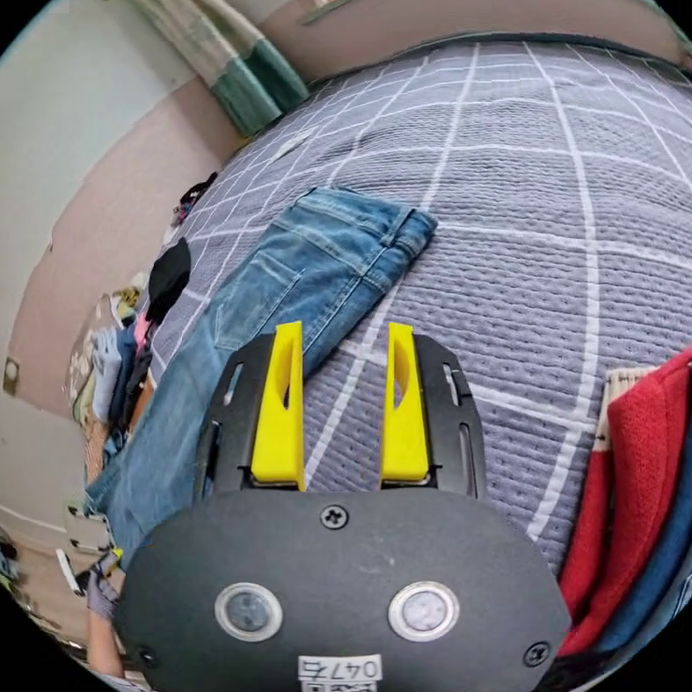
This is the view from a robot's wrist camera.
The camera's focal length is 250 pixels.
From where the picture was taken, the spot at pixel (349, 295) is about 23.9 cm away.
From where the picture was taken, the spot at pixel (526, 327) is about 16.7 cm away.
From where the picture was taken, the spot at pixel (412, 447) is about 6.8 cm away.
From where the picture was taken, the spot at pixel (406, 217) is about 23.7 cm away.
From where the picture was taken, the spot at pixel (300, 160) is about 48.0 cm away.
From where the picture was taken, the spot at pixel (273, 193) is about 47.7 cm away.
